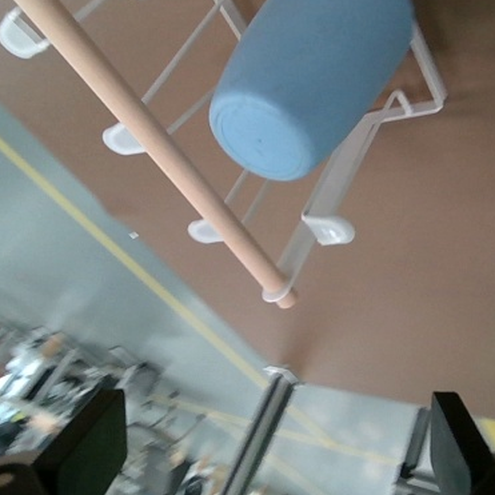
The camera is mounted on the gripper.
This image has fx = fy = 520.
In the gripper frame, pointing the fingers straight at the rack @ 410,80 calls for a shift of 78 mm right and 131 mm up.
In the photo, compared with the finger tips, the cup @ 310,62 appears higher.
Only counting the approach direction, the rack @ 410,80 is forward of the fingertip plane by 213 mm.
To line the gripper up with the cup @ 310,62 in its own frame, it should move 9 mm right and 120 mm up.
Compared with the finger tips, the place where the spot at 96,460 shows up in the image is lower.
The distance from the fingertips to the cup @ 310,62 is 144 mm.
